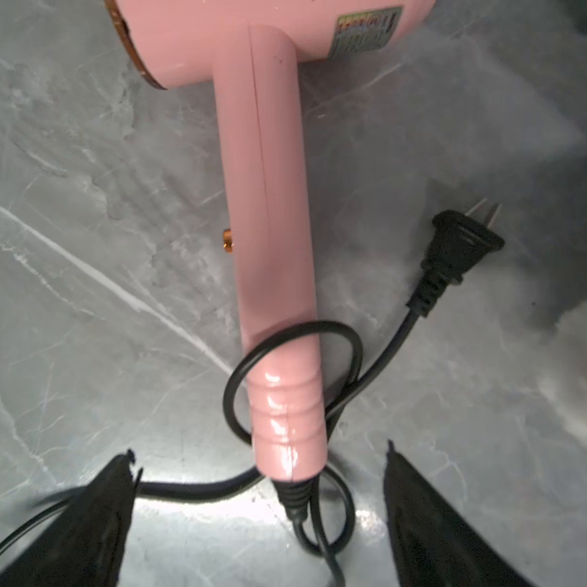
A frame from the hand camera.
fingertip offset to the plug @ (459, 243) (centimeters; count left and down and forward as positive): -9.1, -3.9, 7.5
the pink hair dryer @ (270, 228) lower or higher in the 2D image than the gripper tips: higher
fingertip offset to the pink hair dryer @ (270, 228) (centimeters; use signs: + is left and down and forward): -0.8, -5.0, 5.8
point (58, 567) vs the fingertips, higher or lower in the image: lower
